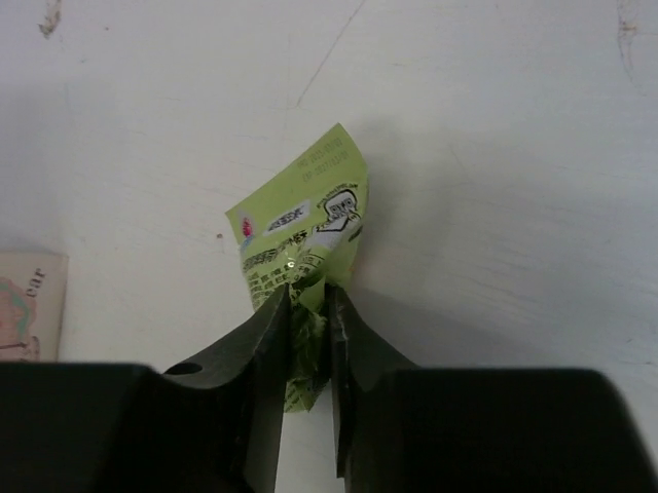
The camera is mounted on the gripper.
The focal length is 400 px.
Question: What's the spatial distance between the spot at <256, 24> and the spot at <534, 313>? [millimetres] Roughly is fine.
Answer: 183 millimetres

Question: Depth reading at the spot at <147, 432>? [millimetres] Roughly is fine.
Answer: 42 millimetres

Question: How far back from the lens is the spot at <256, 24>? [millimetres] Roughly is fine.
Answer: 200 millimetres

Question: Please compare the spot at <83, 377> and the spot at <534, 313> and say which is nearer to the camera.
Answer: The spot at <83, 377>

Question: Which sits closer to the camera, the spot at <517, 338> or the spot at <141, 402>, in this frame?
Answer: The spot at <141, 402>

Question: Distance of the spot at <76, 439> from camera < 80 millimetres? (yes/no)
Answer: Yes

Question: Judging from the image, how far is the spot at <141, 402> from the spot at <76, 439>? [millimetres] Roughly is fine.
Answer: 9 millimetres

